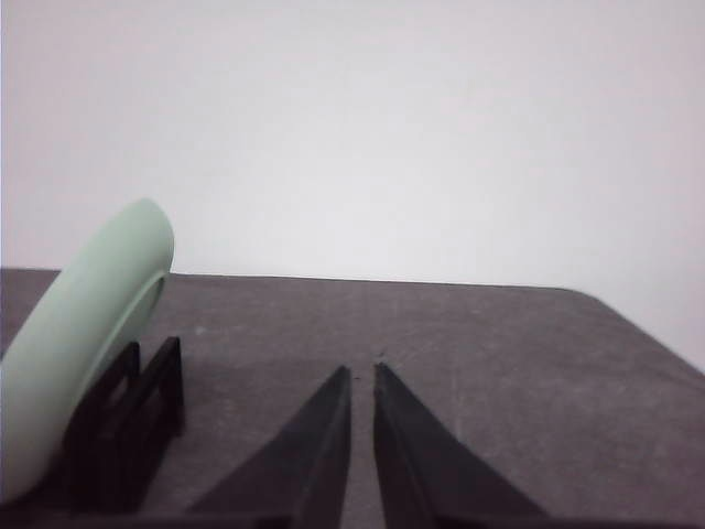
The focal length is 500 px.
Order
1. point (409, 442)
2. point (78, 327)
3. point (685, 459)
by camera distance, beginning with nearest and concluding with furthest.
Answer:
point (409, 442), point (78, 327), point (685, 459)

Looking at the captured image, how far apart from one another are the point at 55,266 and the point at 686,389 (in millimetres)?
810

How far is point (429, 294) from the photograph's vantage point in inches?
28.60

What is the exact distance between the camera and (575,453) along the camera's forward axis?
1.299ft

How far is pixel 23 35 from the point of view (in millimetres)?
632

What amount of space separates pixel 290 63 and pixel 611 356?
21.26 inches

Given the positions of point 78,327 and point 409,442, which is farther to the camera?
point 78,327

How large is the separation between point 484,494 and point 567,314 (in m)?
0.673

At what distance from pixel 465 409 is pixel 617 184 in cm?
47.3

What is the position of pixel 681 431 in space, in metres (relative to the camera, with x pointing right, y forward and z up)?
(0.278, 0.435, -0.147)

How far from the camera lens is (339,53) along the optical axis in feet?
2.187

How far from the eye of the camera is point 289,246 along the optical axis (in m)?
0.740

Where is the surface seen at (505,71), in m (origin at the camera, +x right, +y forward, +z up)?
(0.195, 0.683, 0.262)

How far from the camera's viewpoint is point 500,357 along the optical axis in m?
0.547

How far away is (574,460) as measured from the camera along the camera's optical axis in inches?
15.29

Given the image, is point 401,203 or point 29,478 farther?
point 401,203

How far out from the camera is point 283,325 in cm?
59.1
